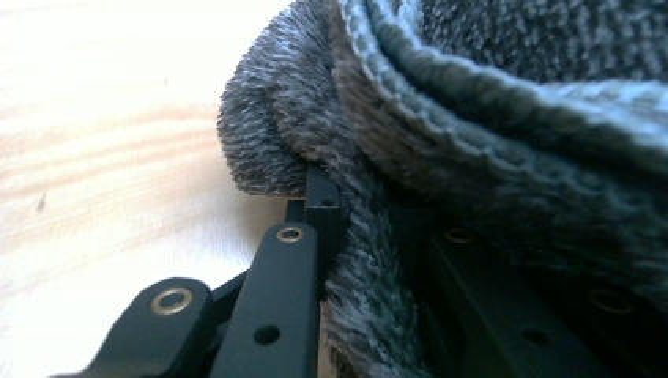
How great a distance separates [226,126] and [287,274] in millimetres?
67

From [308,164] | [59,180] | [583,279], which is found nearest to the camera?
[583,279]

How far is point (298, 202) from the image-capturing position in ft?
0.331

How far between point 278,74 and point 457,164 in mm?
61

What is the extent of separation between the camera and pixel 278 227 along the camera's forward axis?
0.264 ft

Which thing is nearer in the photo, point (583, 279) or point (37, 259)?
point (583, 279)

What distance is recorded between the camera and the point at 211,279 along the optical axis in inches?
5.01

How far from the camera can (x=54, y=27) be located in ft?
0.588

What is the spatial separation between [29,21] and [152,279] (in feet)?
0.534

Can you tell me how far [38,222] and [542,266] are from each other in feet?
0.539

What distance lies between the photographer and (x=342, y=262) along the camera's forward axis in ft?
0.280

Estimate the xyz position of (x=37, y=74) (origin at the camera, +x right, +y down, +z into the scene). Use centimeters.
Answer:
(-14.1, -5.4, 16.2)

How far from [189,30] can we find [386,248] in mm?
180

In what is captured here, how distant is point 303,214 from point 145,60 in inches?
5.61

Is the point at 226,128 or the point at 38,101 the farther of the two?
the point at 38,101

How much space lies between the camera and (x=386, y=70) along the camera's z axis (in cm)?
7.0

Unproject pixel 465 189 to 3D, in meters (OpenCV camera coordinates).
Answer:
(0.027, 0.000, 0.070)

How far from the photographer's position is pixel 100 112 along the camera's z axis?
0.515ft

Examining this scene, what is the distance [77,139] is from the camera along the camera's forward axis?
5.83 inches

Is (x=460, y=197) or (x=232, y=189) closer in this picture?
(x=460, y=197)

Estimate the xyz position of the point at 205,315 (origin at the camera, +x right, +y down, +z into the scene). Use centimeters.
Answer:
(-2.2, 2.2, 6.0)

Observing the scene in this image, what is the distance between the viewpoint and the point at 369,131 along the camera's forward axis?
7.9cm

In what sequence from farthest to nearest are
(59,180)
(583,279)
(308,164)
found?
(59,180) > (308,164) > (583,279)
